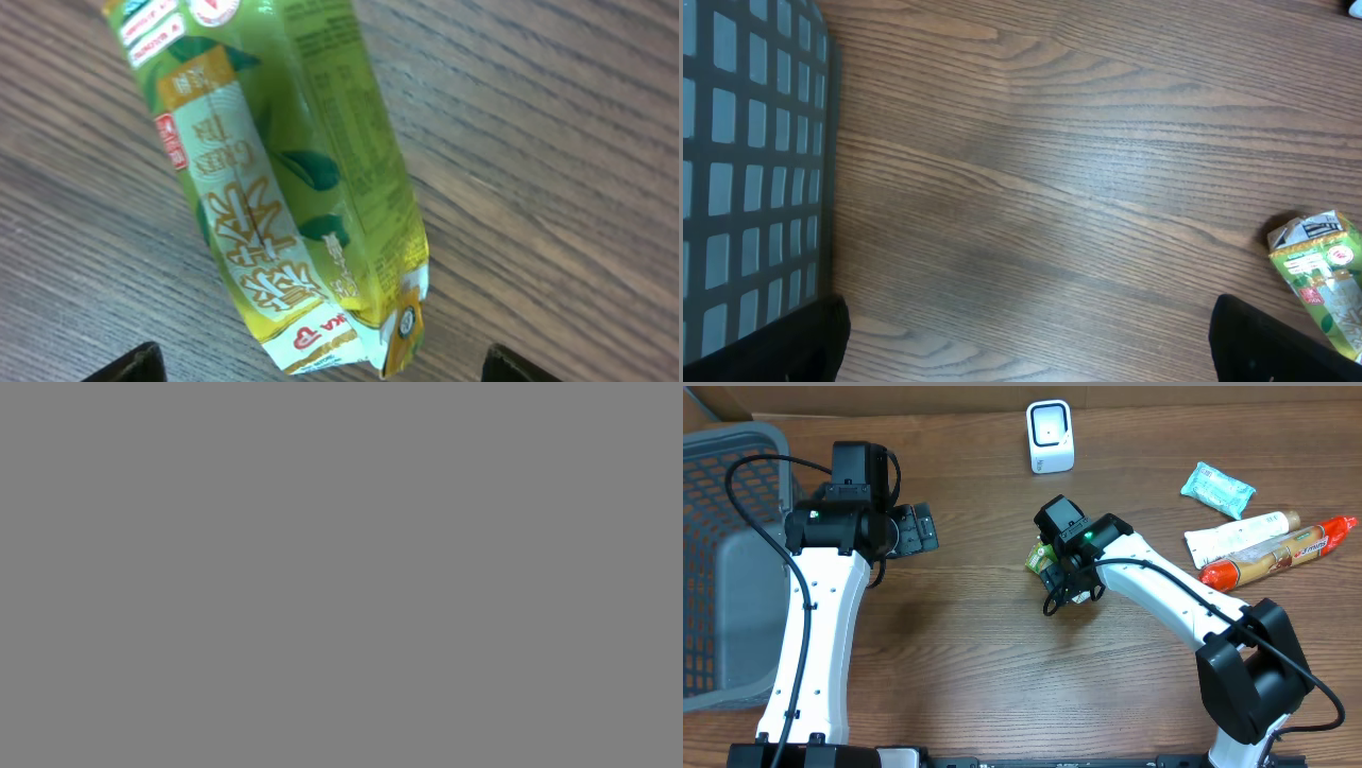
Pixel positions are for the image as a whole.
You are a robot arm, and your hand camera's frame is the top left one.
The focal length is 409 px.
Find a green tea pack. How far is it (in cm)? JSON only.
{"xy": [287, 181], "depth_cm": 9.7}
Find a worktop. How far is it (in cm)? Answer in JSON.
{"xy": [576, 144], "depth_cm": 15.4}
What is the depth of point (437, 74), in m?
0.146
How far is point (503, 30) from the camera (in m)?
0.143
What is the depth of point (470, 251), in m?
0.162
